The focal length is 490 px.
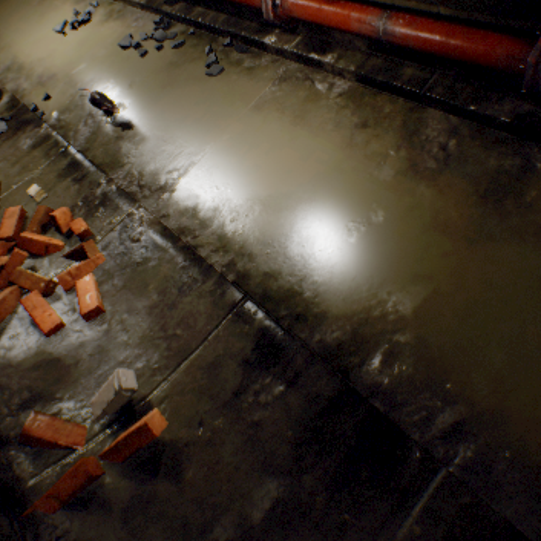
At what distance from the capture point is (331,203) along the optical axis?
2988mm

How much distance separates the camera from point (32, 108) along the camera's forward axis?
4951mm

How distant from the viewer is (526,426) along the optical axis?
6.98 feet

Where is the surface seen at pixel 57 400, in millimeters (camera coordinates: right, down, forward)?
(-1098, 643, 2709)

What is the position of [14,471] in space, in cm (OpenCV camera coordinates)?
(-116, 88, 245)

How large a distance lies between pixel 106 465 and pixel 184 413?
1.32 feet

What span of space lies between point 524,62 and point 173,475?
2.57 meters

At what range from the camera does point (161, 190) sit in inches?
144

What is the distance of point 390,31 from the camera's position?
276 cm

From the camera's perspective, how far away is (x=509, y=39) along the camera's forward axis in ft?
7.60

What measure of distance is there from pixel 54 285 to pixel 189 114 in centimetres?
171

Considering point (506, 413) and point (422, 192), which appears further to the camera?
point (422, 192)

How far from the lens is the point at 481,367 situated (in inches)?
89.8

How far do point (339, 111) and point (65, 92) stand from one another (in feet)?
10.5

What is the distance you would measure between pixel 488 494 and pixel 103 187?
10.1 ft

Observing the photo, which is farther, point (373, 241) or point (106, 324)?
point (106, 324)

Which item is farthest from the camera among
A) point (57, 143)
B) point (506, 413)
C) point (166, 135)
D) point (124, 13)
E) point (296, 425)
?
point (124, 13)

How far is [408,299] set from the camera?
8.35 feet

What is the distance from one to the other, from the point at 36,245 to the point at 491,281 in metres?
2.94

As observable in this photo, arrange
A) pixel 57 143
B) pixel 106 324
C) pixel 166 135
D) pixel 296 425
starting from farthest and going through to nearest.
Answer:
pixel 57 143 > pixel 166 135 > pixel 106 324 > pixel 296 425

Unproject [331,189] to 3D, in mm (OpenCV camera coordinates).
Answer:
(387, -524, 3033)

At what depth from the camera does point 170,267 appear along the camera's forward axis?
10.1ft

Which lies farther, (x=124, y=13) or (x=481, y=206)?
(x=124, y=13)
